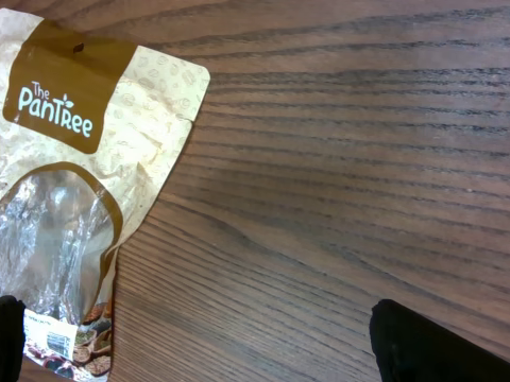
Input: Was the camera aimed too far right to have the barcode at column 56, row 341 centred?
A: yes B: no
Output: A
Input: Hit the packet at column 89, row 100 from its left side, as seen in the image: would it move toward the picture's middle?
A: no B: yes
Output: B
